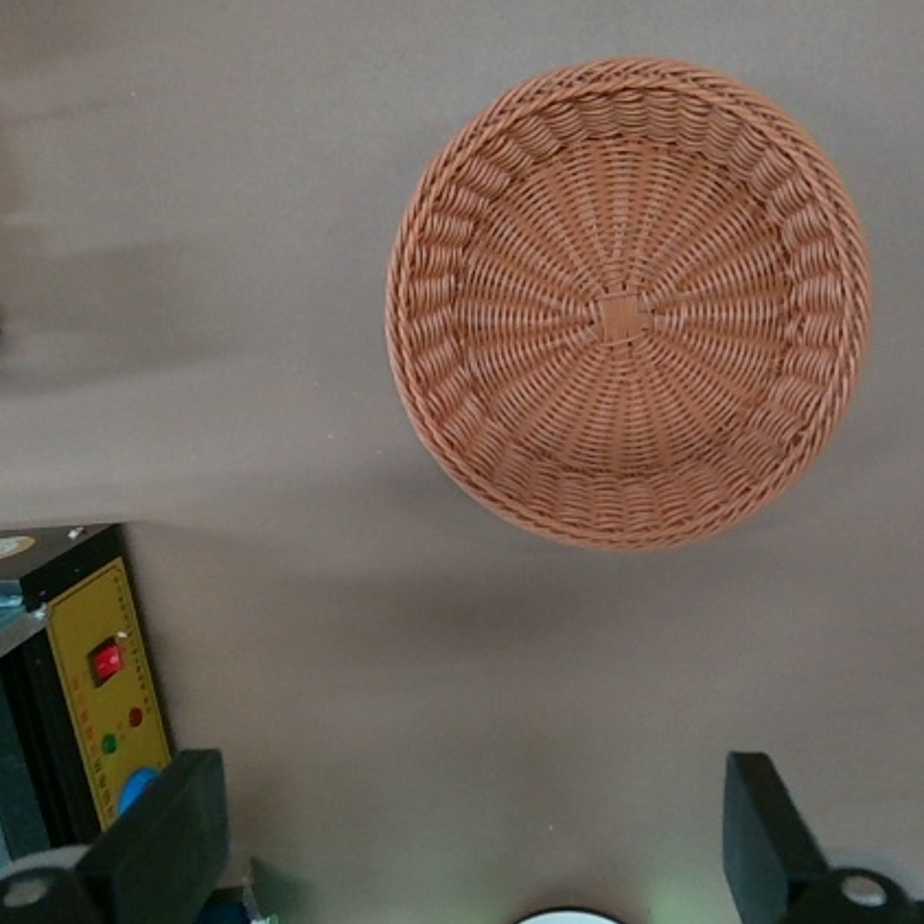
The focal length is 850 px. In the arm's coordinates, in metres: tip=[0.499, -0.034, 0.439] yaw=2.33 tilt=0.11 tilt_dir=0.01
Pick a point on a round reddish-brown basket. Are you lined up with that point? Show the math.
Round reddish-brown basket: at (629, 279)
Spot straight below the gripper: (571, 414)
Offset right in the picture: about 0.038 m
Offset up in the picture: about 0.089 m
Picture right, in the arm's axes = (cos(yaw), sin(yaw)) = (cos(2.33), sin(2.33)) = (-0.688, 0.725)
Picture up, in the arm's axes = (-sin(yaw), cos(yaw)) = (-0.725, -0.688)
Move = offset right * picture right + offset up * picture up = 0.038 * (-0.688, 0.725) + 0.089 * (-0.725, -0.688) = (-0.091, -0.034) m
Goal = tip + move = (0.499, -0.034) + (-0.091, -0.034) = (0.408, -0.068) m
Length of the move = sqrt((-0.091)^2 + (-0.034)^2) = 0.097 m
Lined up (within 0.02 m)? 0.097 >= 0.02, so no
